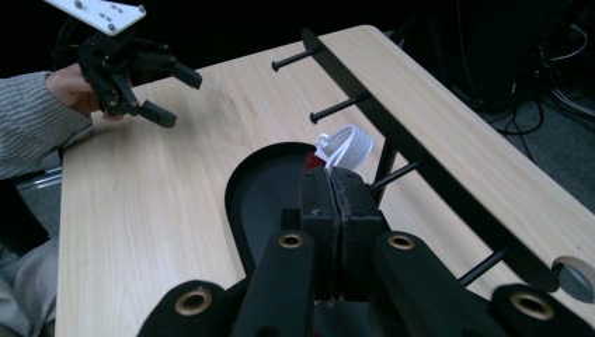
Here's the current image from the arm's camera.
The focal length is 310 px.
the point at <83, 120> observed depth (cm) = 42.8
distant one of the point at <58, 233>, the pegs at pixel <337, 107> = point at <58, 233>
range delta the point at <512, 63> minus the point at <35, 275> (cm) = 77.0
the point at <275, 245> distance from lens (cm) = 6.9
